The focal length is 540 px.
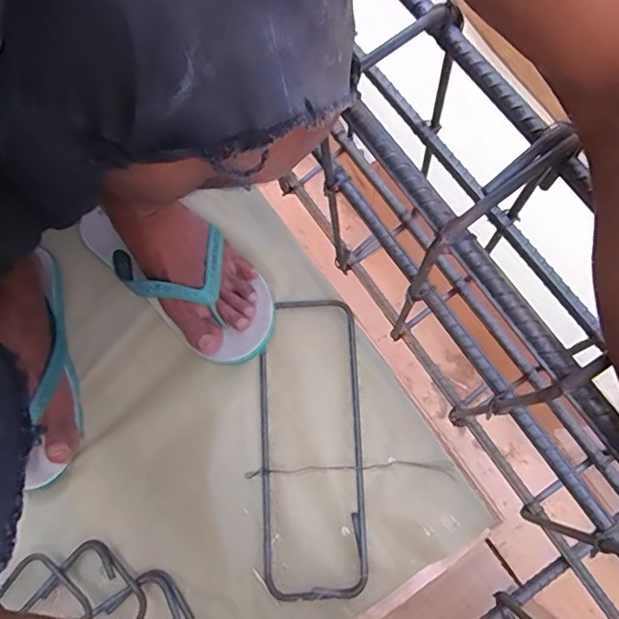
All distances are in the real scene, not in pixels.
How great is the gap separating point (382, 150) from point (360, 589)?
1.333 feet

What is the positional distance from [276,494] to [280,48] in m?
0.458

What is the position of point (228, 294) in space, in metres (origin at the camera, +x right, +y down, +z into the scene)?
(-0.086, -0.016, 0.576)

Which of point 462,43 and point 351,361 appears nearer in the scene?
point 462,43

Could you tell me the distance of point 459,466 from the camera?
55.1cm

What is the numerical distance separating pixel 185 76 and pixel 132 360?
465 millimetres

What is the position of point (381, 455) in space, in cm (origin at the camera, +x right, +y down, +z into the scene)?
(7.3, 14.8, 54.7)

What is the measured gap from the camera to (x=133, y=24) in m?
0.166

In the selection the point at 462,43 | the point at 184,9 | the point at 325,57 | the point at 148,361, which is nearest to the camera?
the point at 184,9

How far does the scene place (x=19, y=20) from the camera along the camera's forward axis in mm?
200

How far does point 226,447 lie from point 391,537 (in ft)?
0.616

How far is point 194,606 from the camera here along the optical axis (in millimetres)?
521

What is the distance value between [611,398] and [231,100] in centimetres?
52.1

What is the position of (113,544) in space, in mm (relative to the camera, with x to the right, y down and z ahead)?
(-199, 237, 549)

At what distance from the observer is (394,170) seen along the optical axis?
28.9 centimetres

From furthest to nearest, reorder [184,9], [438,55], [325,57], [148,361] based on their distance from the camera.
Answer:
[148,361], [438,55], [325,57], [184,9]

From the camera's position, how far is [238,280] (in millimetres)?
585

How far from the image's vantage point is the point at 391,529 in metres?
0.526

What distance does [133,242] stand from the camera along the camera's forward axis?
0.558 meters

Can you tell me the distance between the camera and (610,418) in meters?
0.245

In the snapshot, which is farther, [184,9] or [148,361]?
[148,361]

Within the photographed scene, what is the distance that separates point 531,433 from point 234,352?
309mm

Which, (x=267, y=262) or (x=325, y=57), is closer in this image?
(x=325, y=57)
